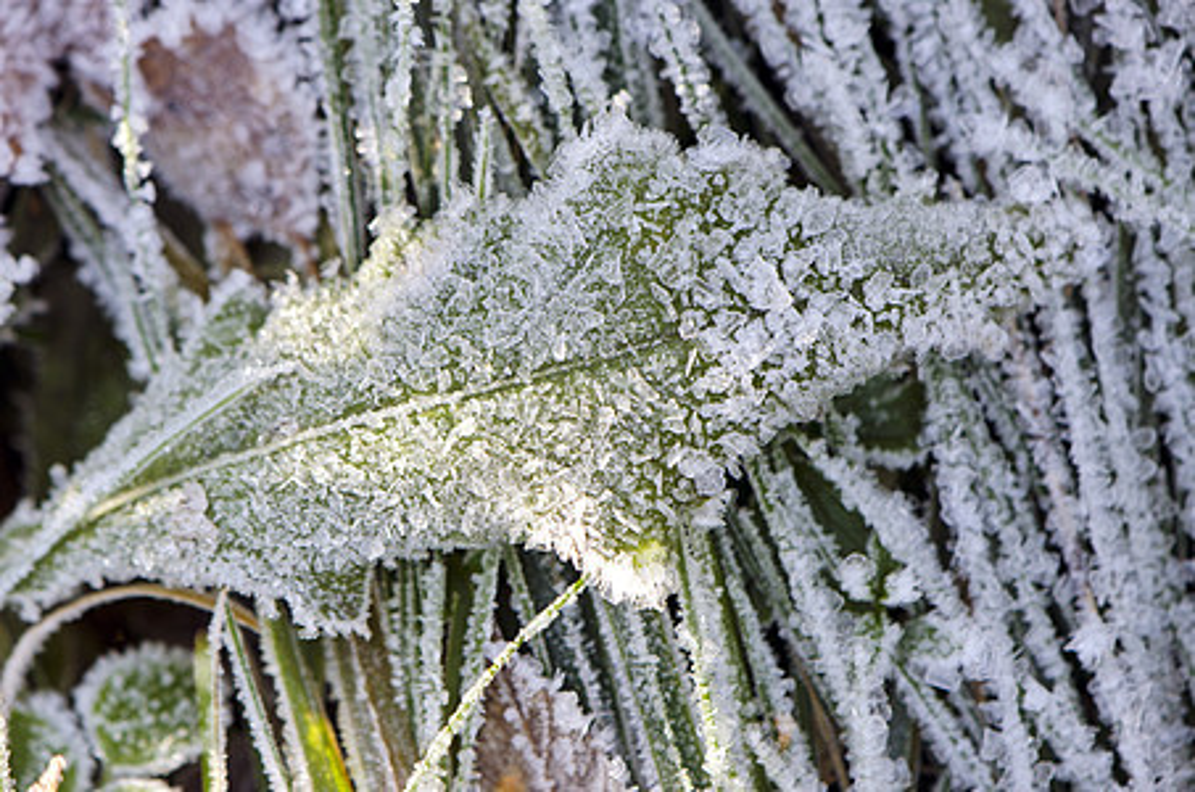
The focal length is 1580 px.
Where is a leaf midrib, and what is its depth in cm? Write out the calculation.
Pixel: (381, 415)
Opposite edges: (80, 521), (687, 341)
Size in the image = sqrt((687 - 80)**2 + (521 - 341)**2) = 633 px
True size ~ 5.8 cm
Depth = focal length * true size / size in the image = 1580 * 5.8 / 633 = 14.5 cm
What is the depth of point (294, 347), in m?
0.153
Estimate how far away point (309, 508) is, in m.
0.150
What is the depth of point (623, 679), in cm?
15.4
